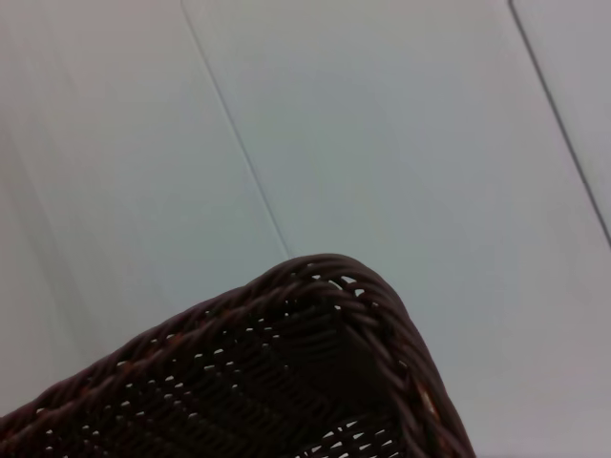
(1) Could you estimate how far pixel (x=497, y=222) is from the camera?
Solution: 54.7 cm.
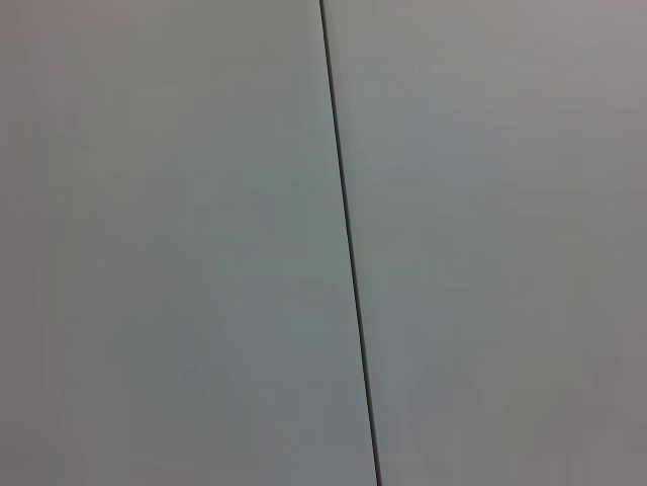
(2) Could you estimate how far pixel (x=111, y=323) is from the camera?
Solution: 44.0 cm.
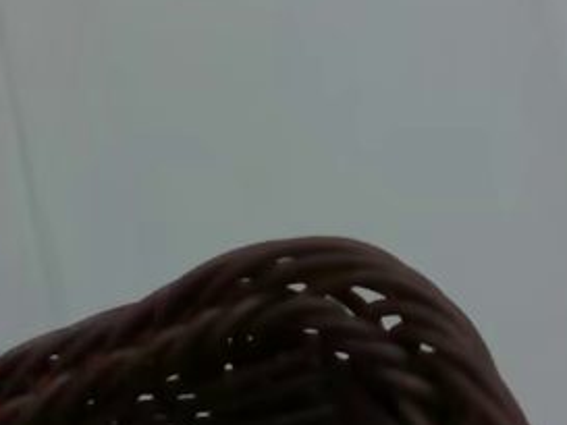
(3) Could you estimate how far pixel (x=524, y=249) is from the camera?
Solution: 51.2 cm.
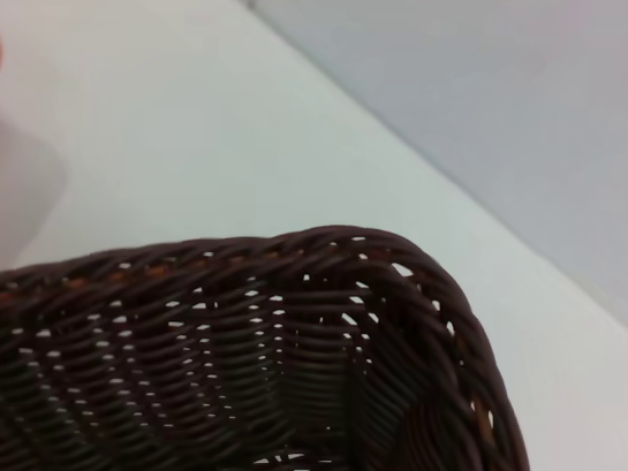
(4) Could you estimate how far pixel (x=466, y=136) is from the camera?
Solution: 49.4 cm.
